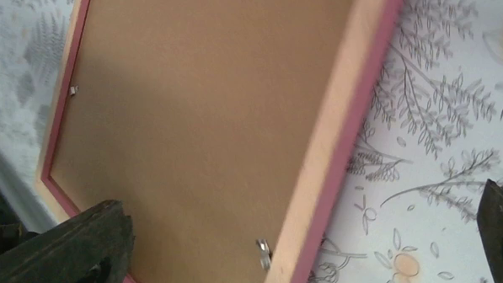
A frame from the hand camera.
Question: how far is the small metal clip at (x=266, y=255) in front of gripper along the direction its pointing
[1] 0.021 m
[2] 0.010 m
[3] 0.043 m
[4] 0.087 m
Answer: 4

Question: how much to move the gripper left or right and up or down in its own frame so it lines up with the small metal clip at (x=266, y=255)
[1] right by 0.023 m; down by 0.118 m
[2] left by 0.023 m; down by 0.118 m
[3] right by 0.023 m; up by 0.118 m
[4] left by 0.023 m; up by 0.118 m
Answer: 2

